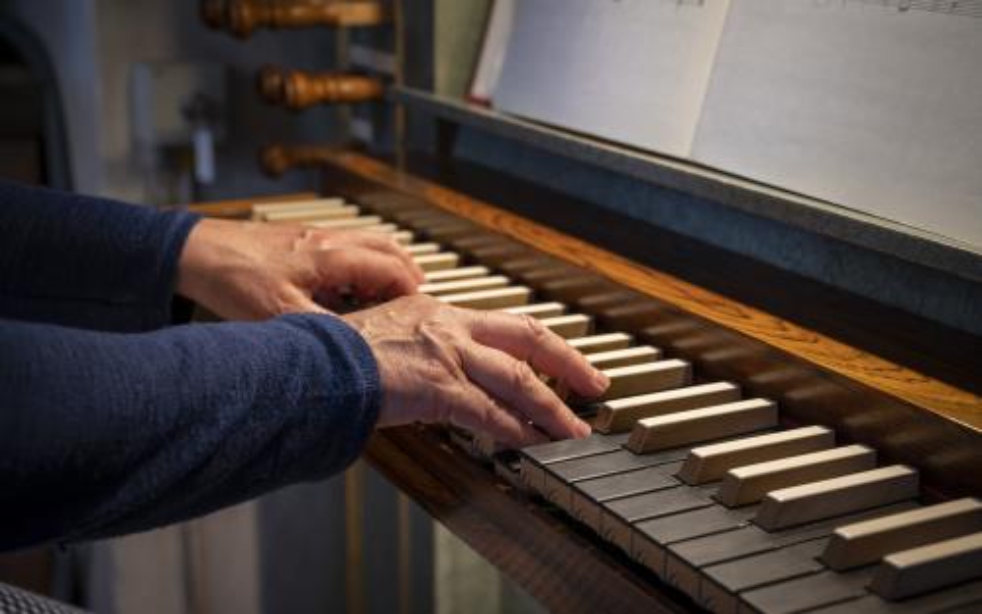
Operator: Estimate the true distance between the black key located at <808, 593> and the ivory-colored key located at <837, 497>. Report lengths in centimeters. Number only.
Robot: 7.6
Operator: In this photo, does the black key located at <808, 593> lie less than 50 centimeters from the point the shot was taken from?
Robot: No.
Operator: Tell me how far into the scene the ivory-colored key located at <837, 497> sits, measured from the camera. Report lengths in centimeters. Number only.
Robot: 89.8
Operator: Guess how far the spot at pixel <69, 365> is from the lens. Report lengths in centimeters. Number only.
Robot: 86.1
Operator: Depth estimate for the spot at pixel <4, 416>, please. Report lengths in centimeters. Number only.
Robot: 83.5
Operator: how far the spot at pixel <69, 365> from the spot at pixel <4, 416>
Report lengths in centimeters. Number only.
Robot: 4.0
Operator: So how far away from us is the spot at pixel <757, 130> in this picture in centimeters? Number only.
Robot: 114.7
